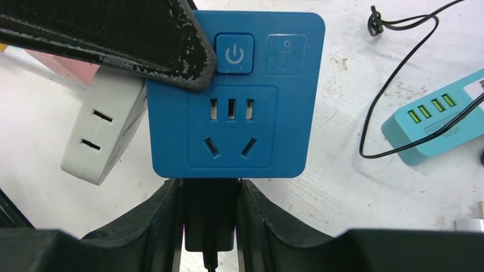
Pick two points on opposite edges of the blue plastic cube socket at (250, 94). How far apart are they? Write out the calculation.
Physical size: about 5.6 cm
Endpoints: (147, 93), (314, 96)
Size in the image = sqrt((314 - 147)^2 + (96 - 93)^2) = 167 px
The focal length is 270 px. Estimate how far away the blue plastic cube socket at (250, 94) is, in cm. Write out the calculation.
Distance = focal length * physical size / size in the image = 270 * 5.6 / 167 = 9.1 cm
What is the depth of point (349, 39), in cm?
29.8
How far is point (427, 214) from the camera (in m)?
0.236
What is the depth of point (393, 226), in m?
0.239
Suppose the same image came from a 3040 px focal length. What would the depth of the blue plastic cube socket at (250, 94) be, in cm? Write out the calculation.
Distance = focal length * physical size / size in the image = 3040 * 5.6 / 167 = 101.9 cm
